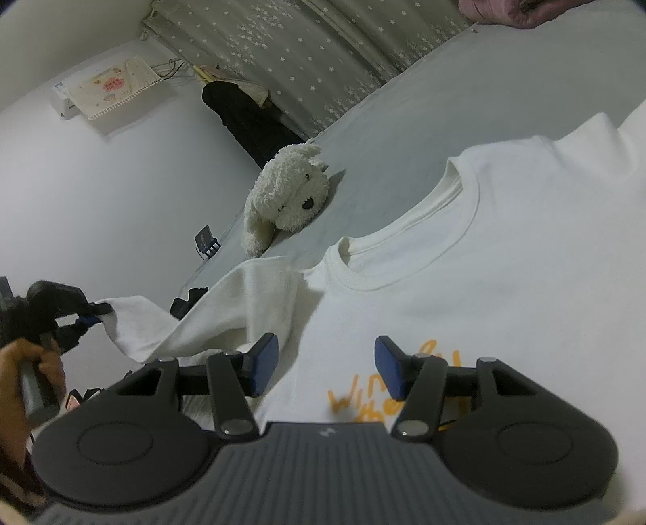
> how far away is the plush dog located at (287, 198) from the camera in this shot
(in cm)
46.9 centimeters.
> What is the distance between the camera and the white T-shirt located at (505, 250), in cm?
13.8 centimeters.
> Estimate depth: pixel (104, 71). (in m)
1.494 meters.
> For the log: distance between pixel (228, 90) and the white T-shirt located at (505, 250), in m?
2.616 meters.
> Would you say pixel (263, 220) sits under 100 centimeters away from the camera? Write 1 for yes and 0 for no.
1
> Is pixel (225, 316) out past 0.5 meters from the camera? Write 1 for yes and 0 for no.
0
